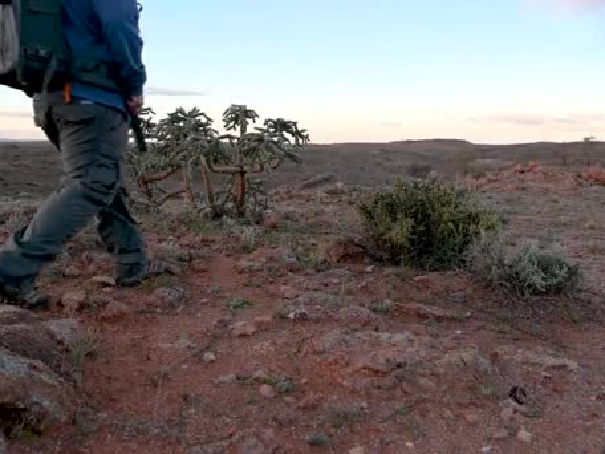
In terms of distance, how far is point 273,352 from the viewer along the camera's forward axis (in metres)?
3.35

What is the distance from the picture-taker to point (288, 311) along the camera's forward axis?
3.79 meters

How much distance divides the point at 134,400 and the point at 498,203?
833 centimetres

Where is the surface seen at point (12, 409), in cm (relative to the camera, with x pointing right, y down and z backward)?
(-93, 59, -256)

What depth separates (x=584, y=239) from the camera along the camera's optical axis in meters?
7.10

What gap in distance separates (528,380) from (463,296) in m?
1.09

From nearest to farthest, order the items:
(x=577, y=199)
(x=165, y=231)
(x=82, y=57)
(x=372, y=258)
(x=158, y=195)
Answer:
(x=82, y=57), (x=372, y=258), (x=165, y=231), (x=158, y=195), (x=577, y=199)

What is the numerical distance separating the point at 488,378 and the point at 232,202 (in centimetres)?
404

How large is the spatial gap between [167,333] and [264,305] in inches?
23.8

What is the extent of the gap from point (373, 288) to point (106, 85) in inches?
70.6

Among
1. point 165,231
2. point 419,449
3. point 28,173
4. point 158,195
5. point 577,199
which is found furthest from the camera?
point 28,173

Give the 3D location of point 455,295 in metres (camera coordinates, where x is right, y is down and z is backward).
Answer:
(0.85, 0.38, -4.33)

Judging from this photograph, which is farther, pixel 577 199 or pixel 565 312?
pixel 577 199

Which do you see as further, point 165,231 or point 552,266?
point 165,231

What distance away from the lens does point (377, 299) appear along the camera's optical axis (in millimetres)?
4165

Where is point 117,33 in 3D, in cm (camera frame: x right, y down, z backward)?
(-80, -83, -342)

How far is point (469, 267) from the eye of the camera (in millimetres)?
4596

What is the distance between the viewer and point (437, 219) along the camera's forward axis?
194 inches

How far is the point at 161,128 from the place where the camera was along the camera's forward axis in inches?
267

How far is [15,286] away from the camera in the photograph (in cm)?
359

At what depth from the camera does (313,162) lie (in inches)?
1182

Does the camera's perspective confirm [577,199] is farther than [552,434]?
Yes

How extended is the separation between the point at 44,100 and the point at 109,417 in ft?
5.08
